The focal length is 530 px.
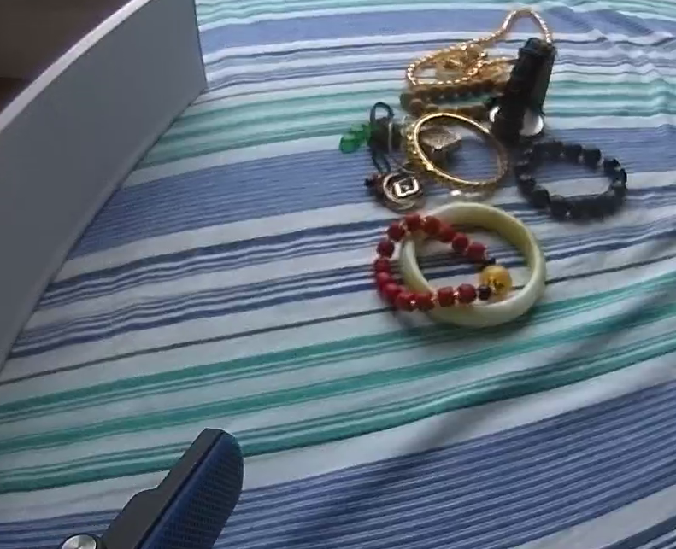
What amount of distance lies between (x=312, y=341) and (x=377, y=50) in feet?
0.878

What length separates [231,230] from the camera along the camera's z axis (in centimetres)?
29.6

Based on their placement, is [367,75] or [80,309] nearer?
[80,309]

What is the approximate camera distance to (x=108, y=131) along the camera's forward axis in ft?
0.977

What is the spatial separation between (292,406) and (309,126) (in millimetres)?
196

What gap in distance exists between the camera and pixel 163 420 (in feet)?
0.757

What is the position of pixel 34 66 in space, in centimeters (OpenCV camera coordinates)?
(-29.6, -18.9, 40.8)

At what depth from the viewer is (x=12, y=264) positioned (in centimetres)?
24.7

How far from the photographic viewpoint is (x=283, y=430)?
0.226 metres

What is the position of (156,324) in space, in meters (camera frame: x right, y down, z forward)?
(-0.095, 0.025, 0.262)

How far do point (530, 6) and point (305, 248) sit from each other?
382 mm

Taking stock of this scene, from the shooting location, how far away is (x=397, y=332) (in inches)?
9.95

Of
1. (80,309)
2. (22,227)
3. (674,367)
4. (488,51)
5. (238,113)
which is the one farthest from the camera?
(488,51)

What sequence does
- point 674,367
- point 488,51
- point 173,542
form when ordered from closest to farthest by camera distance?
point 173,542 < point 674,367 < point 488,51

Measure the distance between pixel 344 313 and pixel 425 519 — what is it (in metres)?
0.106

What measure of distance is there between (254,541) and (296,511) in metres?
0.023

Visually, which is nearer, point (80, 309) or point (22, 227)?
point (22, 227)

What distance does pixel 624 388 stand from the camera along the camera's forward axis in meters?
0.223

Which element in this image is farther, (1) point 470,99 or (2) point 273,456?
(1) point 470,99

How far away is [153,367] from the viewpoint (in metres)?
0.247

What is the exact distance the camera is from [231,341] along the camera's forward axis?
25.4 centimetres

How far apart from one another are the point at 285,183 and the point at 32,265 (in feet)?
0.525

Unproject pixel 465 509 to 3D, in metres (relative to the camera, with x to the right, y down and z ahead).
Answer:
(0.049, 0.098, 0.200)
